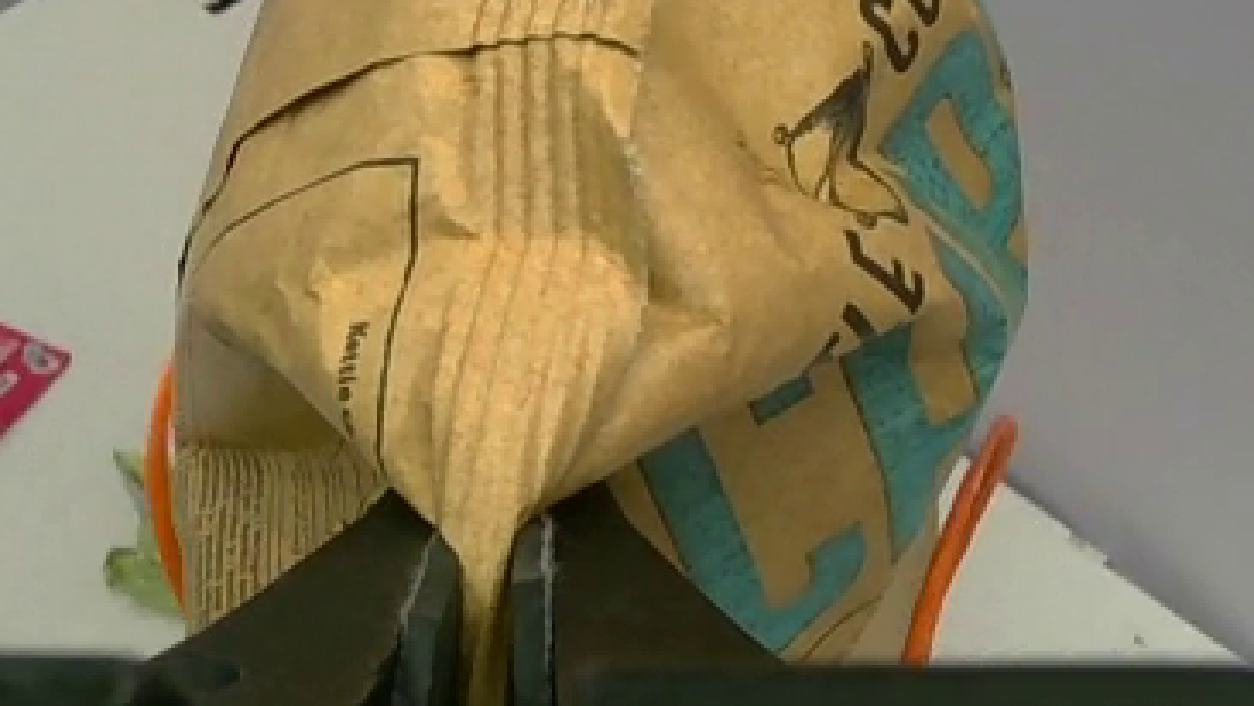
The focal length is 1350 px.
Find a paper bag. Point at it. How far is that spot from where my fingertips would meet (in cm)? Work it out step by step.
Where the fingertips would meet: at (512, 434), depth ≈ 14.9 cm
Paper bag: at (618, 159), depth ≈ 11.5 cm
Forward = object depth - fingertip depth = 11.5 - 14.9 = -3.4 cm
Right of the fingertips ≈ 1.0 cm
Down from the fingertips ≈ -2.7 cm
Distance = √(forward² + right² + down²) = √((-3.4)² + 1.0² + (-2.7)²) = 4.5 cm
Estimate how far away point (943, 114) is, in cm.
15.1
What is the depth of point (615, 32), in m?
0.121
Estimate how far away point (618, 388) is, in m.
0.111
